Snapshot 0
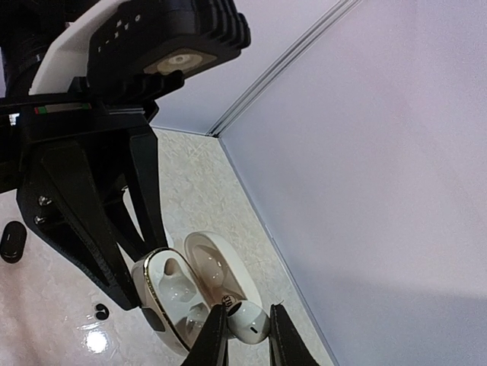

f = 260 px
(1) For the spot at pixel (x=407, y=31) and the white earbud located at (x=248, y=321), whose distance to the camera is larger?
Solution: The spot at pixel (x=407, y=31) is further away.
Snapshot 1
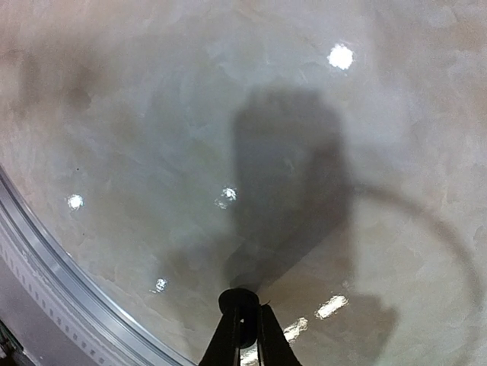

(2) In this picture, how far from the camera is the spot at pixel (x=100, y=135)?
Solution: About 10.4 centimetres from the camera.
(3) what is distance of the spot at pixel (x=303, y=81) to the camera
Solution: I'd estimate 7.8 centimetres.
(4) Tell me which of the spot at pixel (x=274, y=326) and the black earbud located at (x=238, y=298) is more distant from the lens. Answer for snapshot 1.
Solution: The black earbud located at (x=238, y=298).
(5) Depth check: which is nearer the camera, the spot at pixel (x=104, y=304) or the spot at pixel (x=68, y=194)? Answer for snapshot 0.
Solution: The spot at pixel (x=68, y=194), it seems.
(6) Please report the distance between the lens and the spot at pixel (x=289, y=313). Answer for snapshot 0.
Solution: I'd say 60.3 centimetres.
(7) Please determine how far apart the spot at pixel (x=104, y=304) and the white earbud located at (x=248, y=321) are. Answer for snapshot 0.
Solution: 36.6 centimetres or so.
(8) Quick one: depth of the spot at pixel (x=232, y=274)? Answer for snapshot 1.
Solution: It's 10.6 centimetres away.
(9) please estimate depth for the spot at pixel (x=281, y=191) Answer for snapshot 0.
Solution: Approximately 75.1 centimetres.
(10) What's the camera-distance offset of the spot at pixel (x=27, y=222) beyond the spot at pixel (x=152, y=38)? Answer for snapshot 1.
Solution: The spot at pixel (x=27, y=222) is 6.1 centimetres farther back.
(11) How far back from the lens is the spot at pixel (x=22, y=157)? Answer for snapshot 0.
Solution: Estimated at 7.9 centimetres.
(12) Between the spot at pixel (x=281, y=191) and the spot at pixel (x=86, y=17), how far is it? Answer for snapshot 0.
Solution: Roughly 70.9 centimetres in a straight line.
